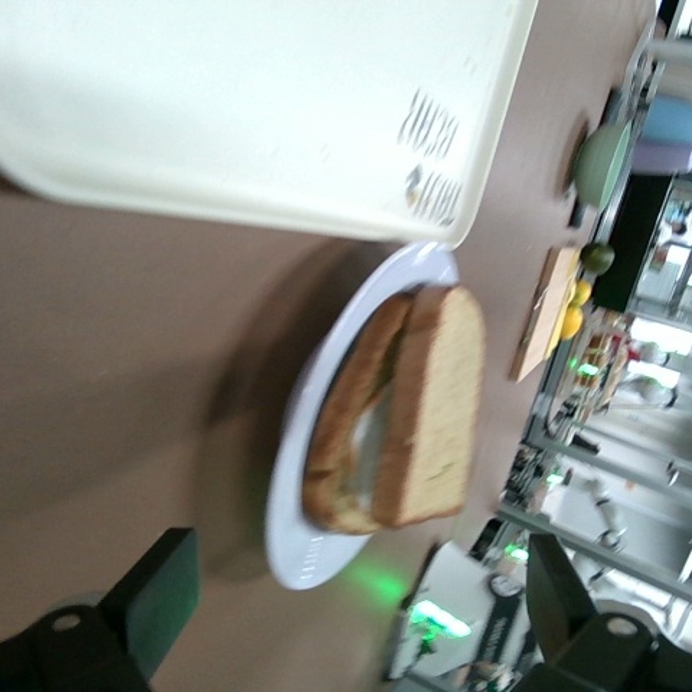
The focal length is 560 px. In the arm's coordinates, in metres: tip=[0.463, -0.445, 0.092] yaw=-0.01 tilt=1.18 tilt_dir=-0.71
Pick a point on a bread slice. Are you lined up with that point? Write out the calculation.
Bread slice: pixel (421, 479)
Spot straight below the gripper: (119, 439)
Error right in the picture ≈ 0.101 m
Error up in the picture ≈ -0.103 m
Picture right, in the arm's axes = (cos(yaw), sin(yaw)) = (cos(-0.01), sin(-0.01)) = (1.000, -0.010)
Picture up, in the arm's axes = (-sin(yaw), cos(yaw)) = (0.010, 1.000)
Move = error right · picture right + error up · picture up = 0.101 · (1.000, -0.010) + (-0.103) · (0.010, 1.000) = (0.100, -0.104) m
New position = tip + move = (0.463, -0.445) + (0.100, -0.104) = (0.563, -0.549) m
Distance to move = √(0.100² + (-0.104)²) = 0.144 m
Lined up (within 0.02 m)? 0.144 ≥ 0.02, so no
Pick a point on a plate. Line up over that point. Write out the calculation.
Plate: pixel (306, 555)
Spot straight below the gripper: (119, 439)
Error right in the picture ≈ 0.051 m
Error up in the picture ≈ -0.148 m
Picture right, in the arm's axes = (cos(yaw), sin(yaw)) = (cos(-0.01), sin(-0.01)) = (1.000, -0.010)
Picture up, in the arm's axes = (-sin(yaw), cos(yaw)) = (0.010, 1.000)
Move = error right · picture right + error up · picture up = 0.051 · (1.000, -0.010) + (-0.148) · (0.010, 1.000) = (0.050, -0.149) m
New position = tip + move = (0.463, -0.445) + (0.050, -0.149) = (0.513, -0.594) m
Distance to move = √(0.050² + (-0.149)²) = 0.157 m
Lined up before the move (within 0.02 m)? 0.157 ≥ 0.02, so no
